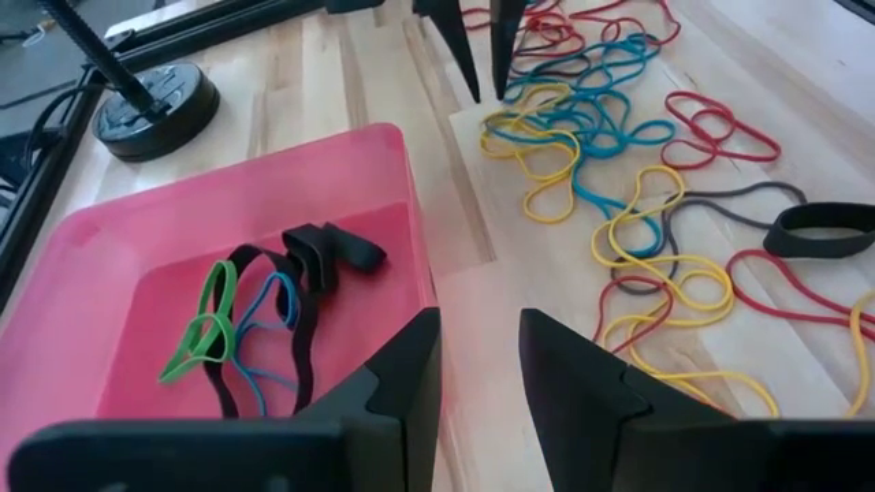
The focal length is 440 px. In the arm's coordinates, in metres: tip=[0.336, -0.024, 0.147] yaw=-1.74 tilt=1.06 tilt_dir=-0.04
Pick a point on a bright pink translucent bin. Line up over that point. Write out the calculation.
Bright pink translucent bin: pixel (107, 305)
Where the gripper would land: (529, 468)
Gap right in the image ≈ -0.289 m
Gap up in the image ≈ 0.119 m
Image right, in the arm's axes = (cos(yaw), sin(yaw)) = (cos(-1.74), sin(-1.74)) = (-0.168, -0.986)
Image up, in the arm's axes = (-sin(yaw), cos(yaw)) = (0.986, -0.168)
Move = gap right × image right + gap up × image up = -0.289 × (-0.168, -0.986) + 0.119 × (0.986, -0.168) = (0.166, 0.265) m
Goal = tip + move = (0.336, -0.024) + (0.166, 0.265) = (0.502, 0.241) m
Distance to move = √(0.166² + 0.265²) = 0.313 m
Already lined up (within 0.02 m)? 0.313 ≥ 0.02, so no
